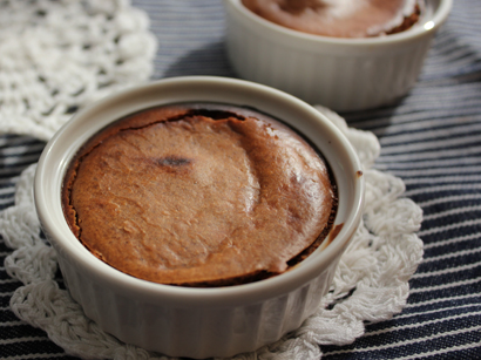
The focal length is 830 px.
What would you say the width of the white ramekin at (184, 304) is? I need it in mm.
Approx. 85 mm.

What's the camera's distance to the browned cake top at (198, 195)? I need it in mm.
Approx. 252 mm.

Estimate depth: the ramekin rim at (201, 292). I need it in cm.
Approx. 21.7 cm.

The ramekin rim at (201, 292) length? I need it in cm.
Approx. 8.5 cm.

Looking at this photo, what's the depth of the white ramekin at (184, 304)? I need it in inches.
Approx. 8.6 in.

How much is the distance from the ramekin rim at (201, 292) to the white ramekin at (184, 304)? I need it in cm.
Approx. 0.5 cm.

